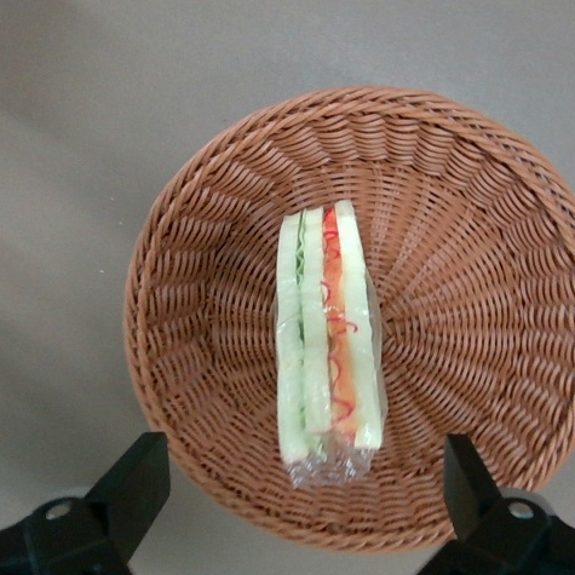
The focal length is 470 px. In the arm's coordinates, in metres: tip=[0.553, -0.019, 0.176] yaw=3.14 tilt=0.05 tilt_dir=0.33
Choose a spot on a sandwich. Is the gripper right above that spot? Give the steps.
Sandwich: at (328, 341)
Where the gripper would land: (324, 375)
Gap right in the picture ≈ 0.001 m
Gap up in the picture ≈ 0.013 m
Picture right, in the arm's axes = (cos(yaw), sin(yaw)) = (cos(3.14), sin(3.14)) = (-1.000, 0.002)
Picture up, in the arm's axes = (-sin(yaw), cos(yaw)) = (-0.002, -1.000)
Move = gap right * picture right + gap up * picture up = 0.001 * (-1.000, 0.002) + 0.013 * (-0.002, -1.000) = (-0.001, -0.013) m
Goal = tip + move = (0.553, -0.019) + (-0.001, -0.013) = (0.552, -0.032) m
Distance to move = sqrt((-0.001)^2 + (-0.013)^2) = 0.013 m
Lined up (within 0.02 m)? 0.013 < 0.02, so yes
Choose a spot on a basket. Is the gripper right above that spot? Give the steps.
Basket: at (499, 298)
Where the gripper would land: (324, 375)
Gap right in the picture ≈ 0.110 m
Gap up in the picture ≈ 0.017 m
Picture right, in the arm's axes = (cos(yaw), sin(yaw)) = (cos(3.14), sin(3.14)) = (-1.000, 0.002)
Picture up, in the arm's axes = (-sin(yaw), cos(yaw)) = (-0.002, -1.000)
Move = gap right * picture right + gap up * picture up = 0.110 * (-1.000, 0.002) + 0.017 * (-0.002, -1.000) = (-0.110, -0.017) m
Goal = tip + move = (0.553, -0.019) + (-0.110, -0.017) = (0.443, -0.036) m
Distance to move = sqrt((-0.110)^2 + (-0.017)^2) = 0.111 m
Lined up (within 0.02 m)? 0.111 >= 0.02, so no
